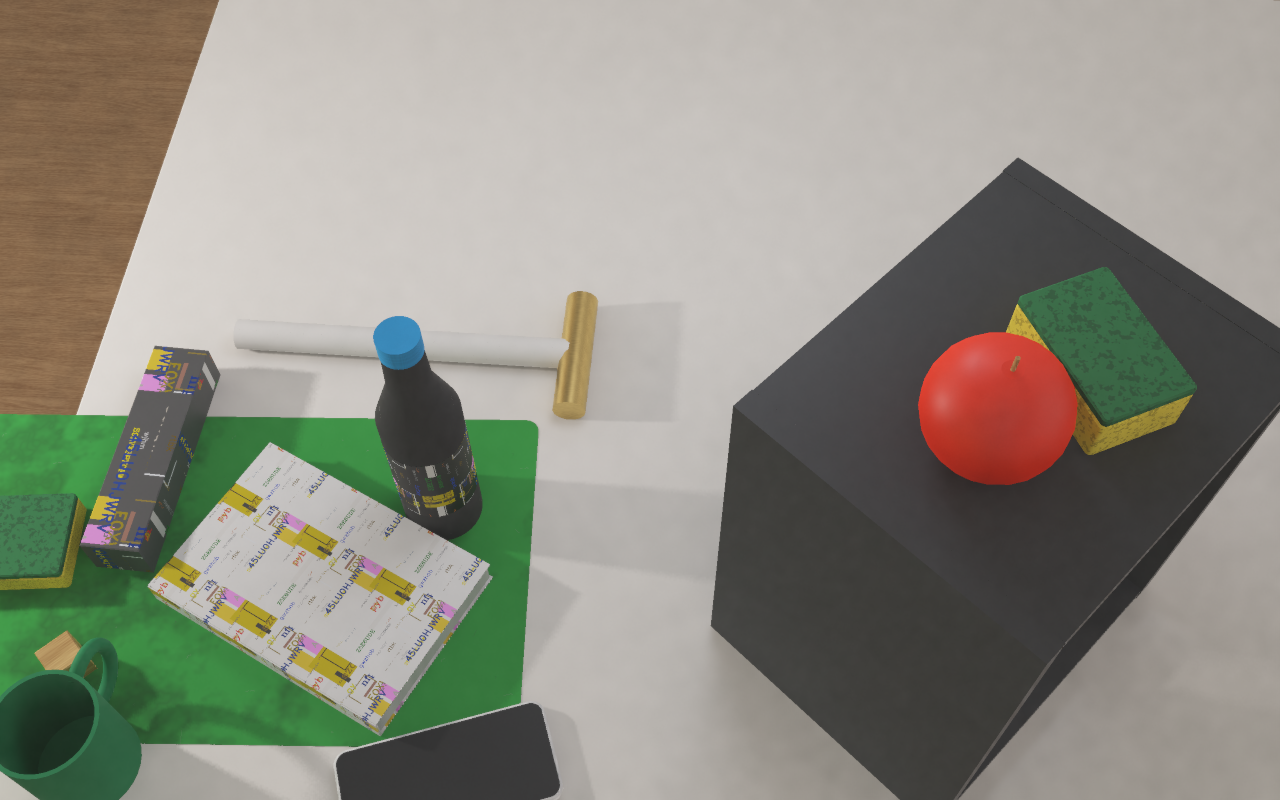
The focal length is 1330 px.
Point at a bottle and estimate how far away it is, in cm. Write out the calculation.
Position in the image: (424, 435)
Endpoints: (381, 441), (463, 414)
Span in pixels = sqrt((463 - 381)^2 + (441 - 414)^2) = 86 px
Real span ≈ 5.8 cm
Distance from the camera = focal length * real span / span in pixels = 1330 * 5.8 / 86 = 89.7 cm
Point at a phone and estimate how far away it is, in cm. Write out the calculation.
Position in the image: (458, 761)
Endpoints: (345, 750), (554, 750)
Span in pixels = 554 - 345 = 209 px
Real span ≈ 14.5 cm
Distance from the camera = focal length * real span / span in pixels = 1330 * 14.5 / 209 = 92.3 cm
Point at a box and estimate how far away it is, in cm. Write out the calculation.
Position in the image: (151, 460)
Endpoints: (113, 568), (187, 349)
Span in pixels = sqrt((187 - 113)^2 + (568 - 349)^2) = 231 px
Real span ≈ 18.4 cm
Distance from the camera = focal length * real span / span in pixels = 1330 * 18.4 / 231 = 105.9 cm
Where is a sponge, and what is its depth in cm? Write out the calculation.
Position in the image: (1106, 358)
Endpoints: (1053, 284), (1149, 432)
Span in pixels = sqrt((1149 - 1053)^2 + (432 - 284)^2) = 176 px
Real span ≈ 9.3 cm
Distance from the camera = focal length * real span / span in pixels = 1330 * 9.3 / 176 = 70.3 cm
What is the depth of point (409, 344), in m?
0.839
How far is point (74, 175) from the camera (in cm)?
224.3
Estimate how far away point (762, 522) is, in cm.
79.4
